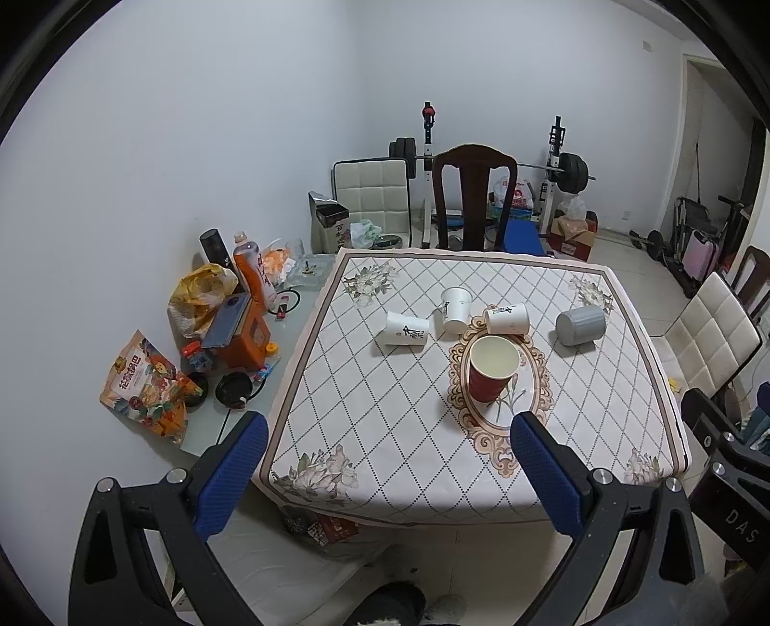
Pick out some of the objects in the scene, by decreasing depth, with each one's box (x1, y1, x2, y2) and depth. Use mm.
cardboard box: [548, 211, 598, 261]; 1991 mm
black barbell: [389, 137, 596, 194]; 1665 mm
white cushioned chair: [332, 158, 416, 248]; 1489 mm
cardboard box: [308, 192, 352, 254]; 1259 mm
dark wooden chair: [432, 144, 517, 251]; 1217 mm
orange bottle: [232, 232, 277, 312]; 647 mm
white paper cup: [442, 287, 473, 335]; 633 mm
white paper cup: [484, 303, 530, 335]; 606 mm
white paper cup: [383, 312, 429, 345]; 606 mm
yellow plastic bag: [168, 264, 238, 339]; 577 mm
orange box: [217, 300, 270, 371]; 575 mm
gray cup: [555, 305, 606, 346]; 550 mm
red paper cup: [468, 335, 520, 403]; 471 mm
colorful snack bag: [100, 331, 202, 445]; 433 mm

